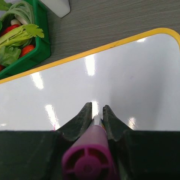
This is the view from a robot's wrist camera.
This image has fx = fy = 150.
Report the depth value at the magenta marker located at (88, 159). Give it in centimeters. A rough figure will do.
5

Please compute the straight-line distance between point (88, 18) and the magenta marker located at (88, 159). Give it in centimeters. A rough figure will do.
43

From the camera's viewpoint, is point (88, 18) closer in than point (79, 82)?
No.

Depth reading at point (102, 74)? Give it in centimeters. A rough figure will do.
18

